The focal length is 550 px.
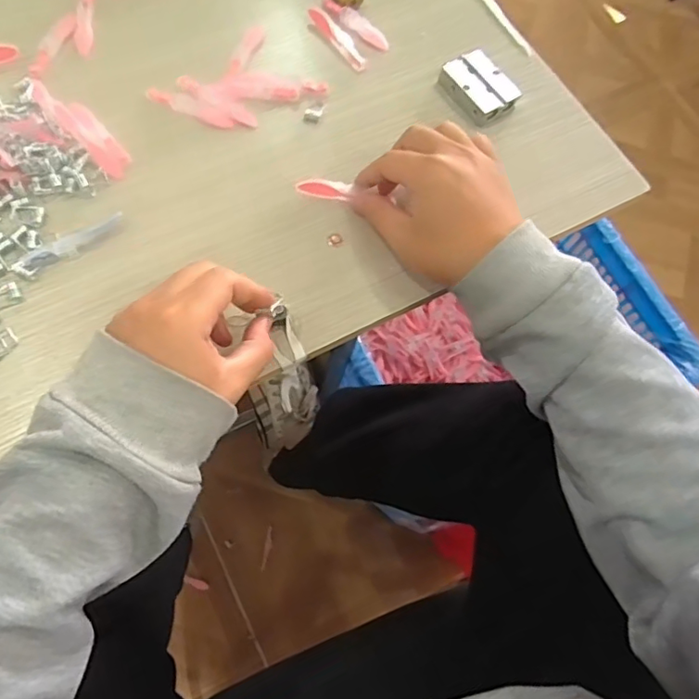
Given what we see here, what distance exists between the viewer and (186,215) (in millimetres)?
425

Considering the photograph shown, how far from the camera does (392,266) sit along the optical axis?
433 millimetres

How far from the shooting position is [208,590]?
1.017 metres

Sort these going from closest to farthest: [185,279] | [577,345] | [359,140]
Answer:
[185,279] < [577,345] < [359,140]

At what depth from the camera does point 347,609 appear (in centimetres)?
105.1

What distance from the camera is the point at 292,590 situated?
105.6 cm

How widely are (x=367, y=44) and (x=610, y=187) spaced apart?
25.6 centimetres

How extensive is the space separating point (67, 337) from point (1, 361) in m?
0.046

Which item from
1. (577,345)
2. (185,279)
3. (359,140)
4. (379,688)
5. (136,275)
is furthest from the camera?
(379,688)

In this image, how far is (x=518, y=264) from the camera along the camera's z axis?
0.364 metres

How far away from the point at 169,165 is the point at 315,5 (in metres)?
0.222

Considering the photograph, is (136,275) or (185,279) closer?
(185,279)

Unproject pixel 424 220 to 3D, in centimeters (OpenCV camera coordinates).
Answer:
(5.0, -8.7, 37.5)

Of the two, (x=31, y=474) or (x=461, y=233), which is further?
(x=461, y=233)

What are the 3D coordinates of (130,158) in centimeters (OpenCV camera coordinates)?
(-17.8, -15.5, 43.5)

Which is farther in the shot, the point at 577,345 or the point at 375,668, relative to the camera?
the point at 375,668

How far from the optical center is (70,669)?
275mm

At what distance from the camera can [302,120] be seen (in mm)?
472

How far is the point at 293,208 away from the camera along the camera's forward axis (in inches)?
17.02

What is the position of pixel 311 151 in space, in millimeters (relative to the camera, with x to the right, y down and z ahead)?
(-33, -168, 465)

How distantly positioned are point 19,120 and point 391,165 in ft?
0.992

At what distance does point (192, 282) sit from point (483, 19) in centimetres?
41.9

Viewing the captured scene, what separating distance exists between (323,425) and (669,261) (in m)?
1.188
